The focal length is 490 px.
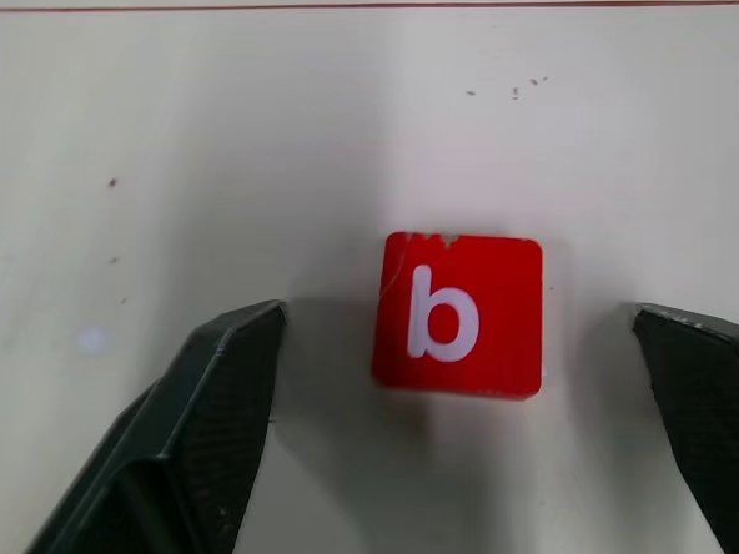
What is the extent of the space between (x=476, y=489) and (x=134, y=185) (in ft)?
0.34

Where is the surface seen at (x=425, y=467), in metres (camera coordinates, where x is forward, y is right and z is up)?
(0.093, 0.011, -0.036)

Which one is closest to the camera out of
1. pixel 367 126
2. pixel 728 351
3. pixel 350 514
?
pixel 728 351

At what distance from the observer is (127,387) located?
10.3cm

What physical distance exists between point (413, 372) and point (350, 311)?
0.02 m

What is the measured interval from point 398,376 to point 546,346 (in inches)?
1.29

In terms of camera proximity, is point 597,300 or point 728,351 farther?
point 597,300

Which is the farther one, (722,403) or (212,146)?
(212,146)

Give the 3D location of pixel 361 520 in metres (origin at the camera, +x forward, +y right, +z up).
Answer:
(0.090, -0.001, -0.045)

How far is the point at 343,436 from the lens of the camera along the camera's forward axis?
95 mm

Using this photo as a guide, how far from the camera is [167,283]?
0.11 m

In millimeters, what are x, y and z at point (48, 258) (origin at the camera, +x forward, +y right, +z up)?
(115, -75, 4)

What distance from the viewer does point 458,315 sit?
0.297 ft

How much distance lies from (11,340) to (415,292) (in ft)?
0.30

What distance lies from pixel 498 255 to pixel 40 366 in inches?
3.93

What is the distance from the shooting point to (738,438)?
6.9cm

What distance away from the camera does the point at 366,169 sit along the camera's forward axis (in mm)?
116

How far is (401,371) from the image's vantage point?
3.50 inches

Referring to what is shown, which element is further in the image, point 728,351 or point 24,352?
point 24,352

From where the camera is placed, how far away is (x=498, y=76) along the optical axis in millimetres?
123

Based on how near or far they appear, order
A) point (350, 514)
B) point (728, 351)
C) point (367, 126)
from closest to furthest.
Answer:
point (728, 351) → point (350, 514) → point (367, 126)

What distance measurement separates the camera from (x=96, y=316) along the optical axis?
0.358ft
